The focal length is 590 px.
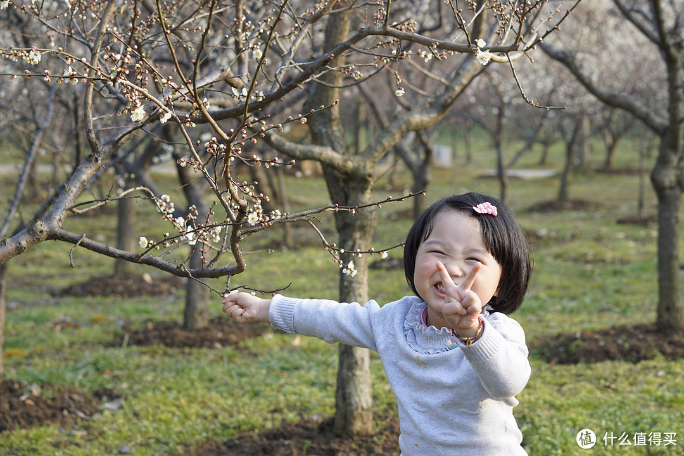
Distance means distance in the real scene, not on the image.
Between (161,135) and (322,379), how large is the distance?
3.33 meters

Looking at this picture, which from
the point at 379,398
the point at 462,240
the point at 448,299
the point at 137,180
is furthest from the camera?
the point at 137,180

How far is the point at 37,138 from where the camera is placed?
4.66 meters

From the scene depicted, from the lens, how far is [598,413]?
14.5 feet

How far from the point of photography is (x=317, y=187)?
888 inches

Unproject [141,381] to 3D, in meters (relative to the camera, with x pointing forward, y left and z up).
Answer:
(5.62, 1.91, -1.46)

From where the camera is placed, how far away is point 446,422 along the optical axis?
2168 mm

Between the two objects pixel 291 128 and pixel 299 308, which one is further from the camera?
pixel 291 128

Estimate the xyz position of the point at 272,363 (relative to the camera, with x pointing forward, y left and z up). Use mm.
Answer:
(6152, 730, -1410)

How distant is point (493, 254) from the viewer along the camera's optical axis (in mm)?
2156

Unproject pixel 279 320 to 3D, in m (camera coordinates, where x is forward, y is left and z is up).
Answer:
(2.46, 0.26, -0.38)

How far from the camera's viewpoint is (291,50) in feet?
8.46

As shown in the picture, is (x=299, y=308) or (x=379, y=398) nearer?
(x=299, y=308)

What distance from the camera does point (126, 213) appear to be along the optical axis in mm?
9672

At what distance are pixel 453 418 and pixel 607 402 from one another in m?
3.12

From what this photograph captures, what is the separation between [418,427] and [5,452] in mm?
3473

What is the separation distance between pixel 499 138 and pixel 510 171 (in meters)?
14.9

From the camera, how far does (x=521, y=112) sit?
2133 centimetres

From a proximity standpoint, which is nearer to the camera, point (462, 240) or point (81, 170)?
point (462, 240)

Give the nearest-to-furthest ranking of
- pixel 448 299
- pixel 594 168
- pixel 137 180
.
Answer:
1. pixel 448 299
2. pixel 137 180
3. pixel 594 168

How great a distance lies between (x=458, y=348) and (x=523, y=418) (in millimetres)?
2692

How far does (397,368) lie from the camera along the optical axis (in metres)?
2.32

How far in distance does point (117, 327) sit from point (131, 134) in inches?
224
